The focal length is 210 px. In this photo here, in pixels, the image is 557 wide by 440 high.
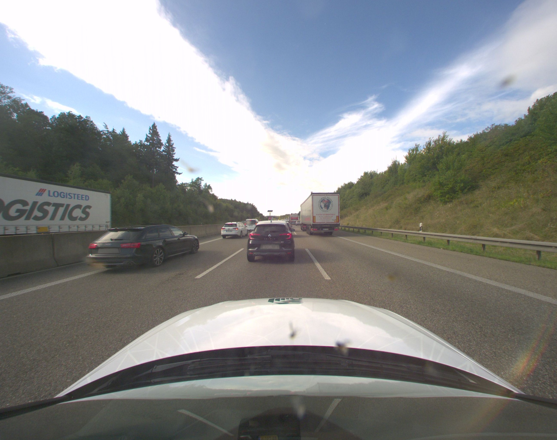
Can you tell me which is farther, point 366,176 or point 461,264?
point 366,176

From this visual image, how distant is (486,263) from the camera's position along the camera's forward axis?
23.2 ft

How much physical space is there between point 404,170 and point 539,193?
104 feet

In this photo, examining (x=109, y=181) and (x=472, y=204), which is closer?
(x=472, y=204)

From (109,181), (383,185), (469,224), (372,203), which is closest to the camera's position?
(469,224)

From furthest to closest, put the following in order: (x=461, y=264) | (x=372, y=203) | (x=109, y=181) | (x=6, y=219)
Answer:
1. (x=109, y=181)
2. (x=372, y=203)
3. (x=6, y=219)
4. (x=461, y=264)

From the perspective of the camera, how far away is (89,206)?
51.1 feet

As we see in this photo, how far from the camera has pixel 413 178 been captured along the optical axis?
37664 millimetres

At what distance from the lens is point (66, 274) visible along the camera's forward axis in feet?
20.7

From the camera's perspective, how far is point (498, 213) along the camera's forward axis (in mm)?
13614

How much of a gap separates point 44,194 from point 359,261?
1837 centimetres

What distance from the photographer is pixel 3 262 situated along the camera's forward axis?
6071 millimetres

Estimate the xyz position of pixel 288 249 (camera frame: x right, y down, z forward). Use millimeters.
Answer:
(202, 1077, 7351)

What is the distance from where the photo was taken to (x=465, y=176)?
19.5 meters

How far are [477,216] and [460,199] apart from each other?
12.8 ft

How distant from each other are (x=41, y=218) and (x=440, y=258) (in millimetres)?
21131

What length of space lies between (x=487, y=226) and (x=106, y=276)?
759 inches

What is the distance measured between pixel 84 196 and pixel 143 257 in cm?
1372

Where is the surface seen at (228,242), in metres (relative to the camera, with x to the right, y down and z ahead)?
(-4.02, 1.72, 15.50)

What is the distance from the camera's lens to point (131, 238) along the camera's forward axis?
6.47m

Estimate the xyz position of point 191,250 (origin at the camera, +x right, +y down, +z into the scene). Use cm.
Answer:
(-422, 144, 964)

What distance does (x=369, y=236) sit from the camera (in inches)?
760

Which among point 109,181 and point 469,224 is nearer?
point 469,224
